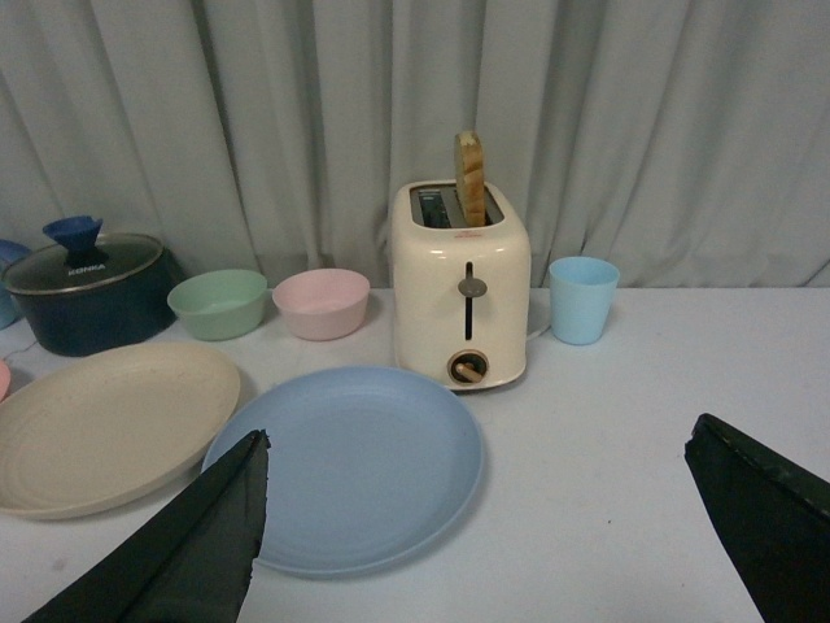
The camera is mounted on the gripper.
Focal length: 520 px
For the arm to point straight at the blue plate located at (376, 454), its up/down shift in the gripper's own frame is 25.4 centimeters down.
Distance from the claw tips to the toaster located at (459, 275) is estimated at 35.3 centimeters.
Along the tool axis, the blue plate located at (376, 454) sits beyond the tool tip by 24.9 centimeters.
For the fingers to line up with the blue plate located at (376, 454), the hand should shift 4.3 centimeters left.
